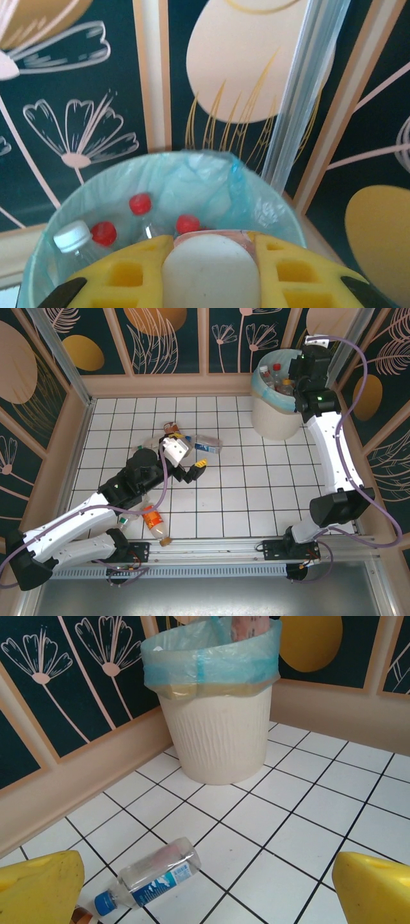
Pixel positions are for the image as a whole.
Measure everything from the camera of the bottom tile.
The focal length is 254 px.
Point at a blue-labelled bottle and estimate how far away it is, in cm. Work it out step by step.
Position in the image: (151, 876)
Edges: (130, 864), (151, 900)
Size in pixels = sqrt((151 - 130)^2 + (900 - 864)^2) = 42 px
Real size ≈ 6.2 cm
Distance from the camera = focal length * real size / size in pixels = 254 * 6.2 / 42 = 37.5 cm
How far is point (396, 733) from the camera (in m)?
0.614
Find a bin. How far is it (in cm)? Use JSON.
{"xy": [218, 725], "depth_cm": 47.7}
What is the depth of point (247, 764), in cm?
56.0
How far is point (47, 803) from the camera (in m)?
0.580
